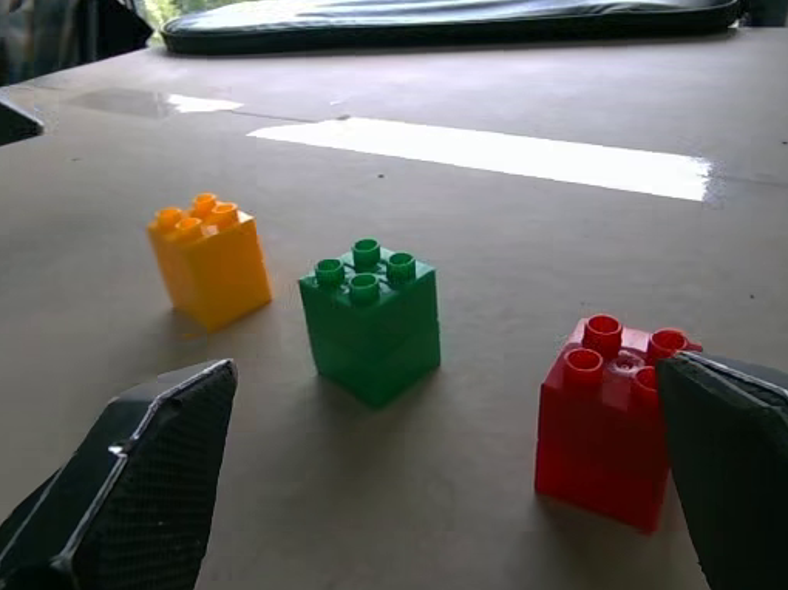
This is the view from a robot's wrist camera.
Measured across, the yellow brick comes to 4.0 centimetres.
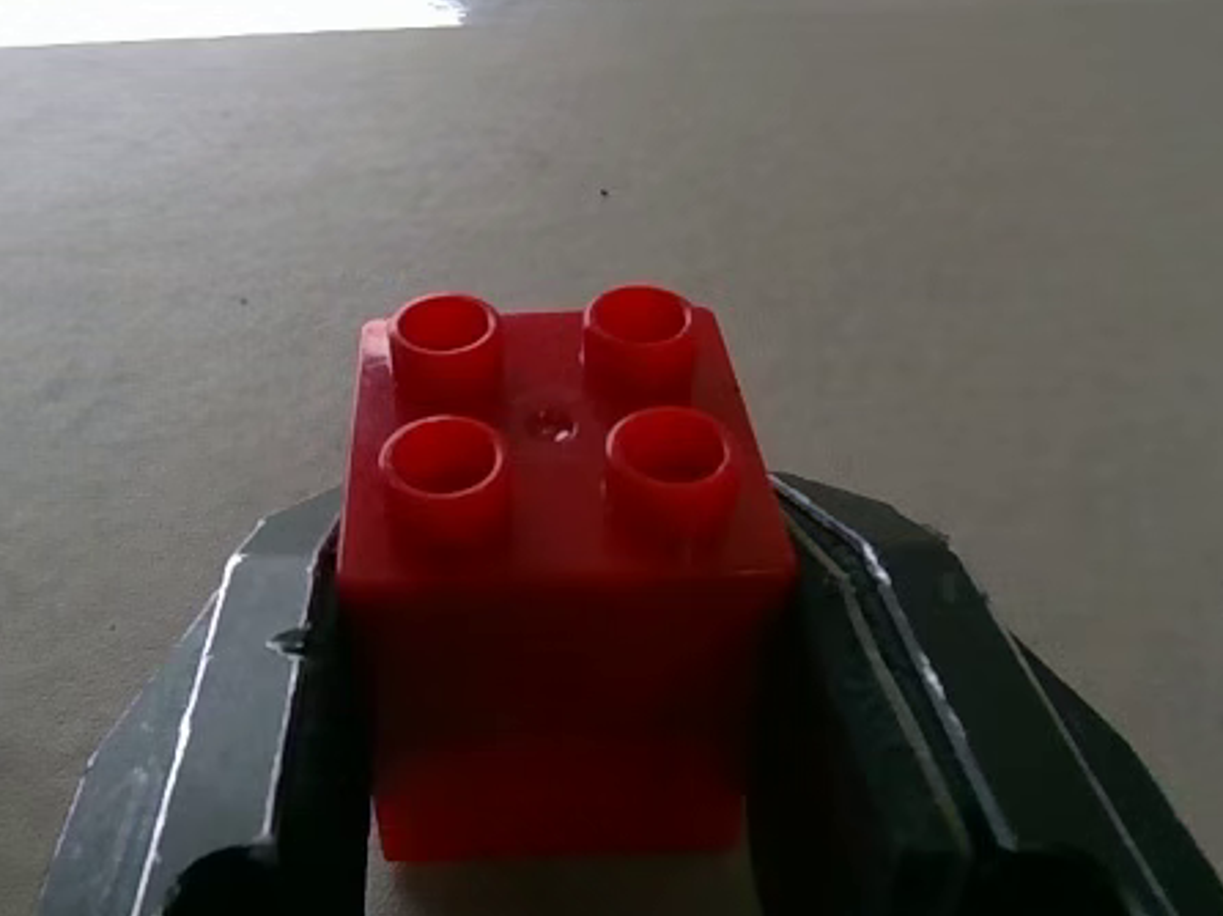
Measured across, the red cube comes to 3.0 centimetres.
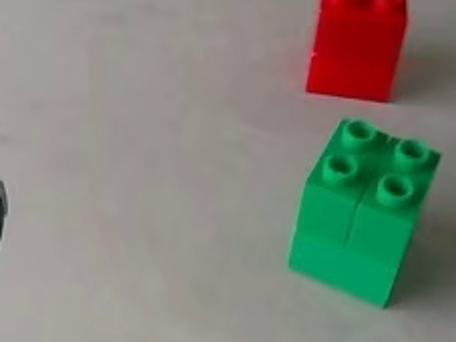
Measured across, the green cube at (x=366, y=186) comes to 3.1 centimetres.
